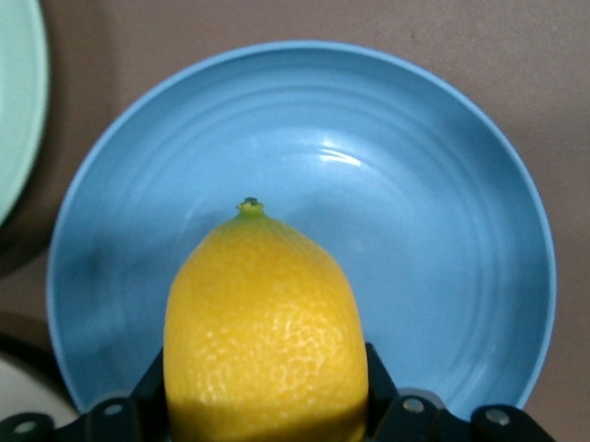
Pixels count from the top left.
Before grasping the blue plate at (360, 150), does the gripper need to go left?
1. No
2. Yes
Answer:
1
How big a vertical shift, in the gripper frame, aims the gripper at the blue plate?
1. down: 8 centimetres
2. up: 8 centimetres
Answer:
2
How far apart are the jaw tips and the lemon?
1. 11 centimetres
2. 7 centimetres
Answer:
2
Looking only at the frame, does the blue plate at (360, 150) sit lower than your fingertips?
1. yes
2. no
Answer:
2
